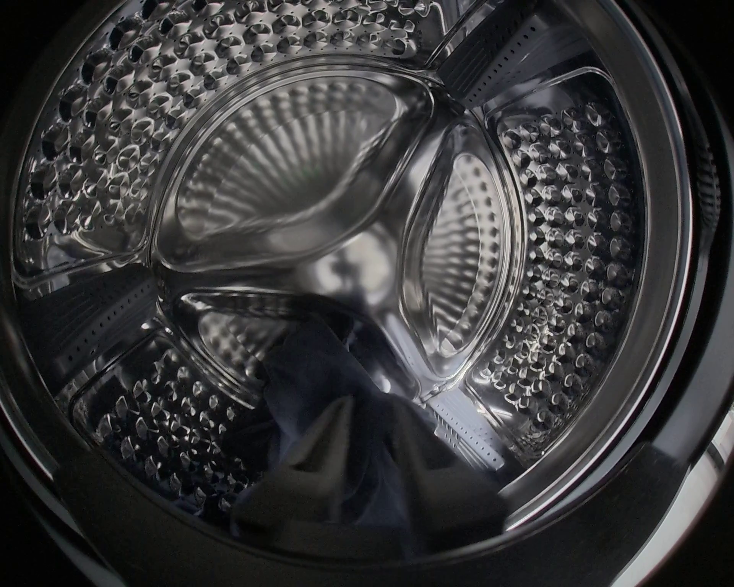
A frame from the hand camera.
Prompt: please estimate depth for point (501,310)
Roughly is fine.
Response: Around 0.25m

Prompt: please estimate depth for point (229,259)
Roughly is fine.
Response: Around 0.17m

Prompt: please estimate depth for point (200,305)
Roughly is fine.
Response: Around 0.18m

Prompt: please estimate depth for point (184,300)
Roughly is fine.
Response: Around 0.18m

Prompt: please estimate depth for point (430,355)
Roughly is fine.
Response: Around 0.27m

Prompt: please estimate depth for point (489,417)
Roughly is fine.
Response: Around 0.21m

